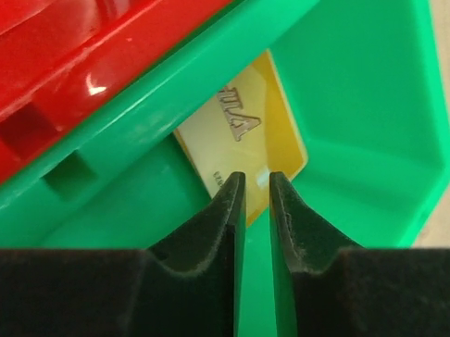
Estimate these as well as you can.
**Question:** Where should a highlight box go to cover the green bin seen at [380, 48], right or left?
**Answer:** right

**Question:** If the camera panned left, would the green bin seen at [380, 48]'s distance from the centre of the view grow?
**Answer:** yes

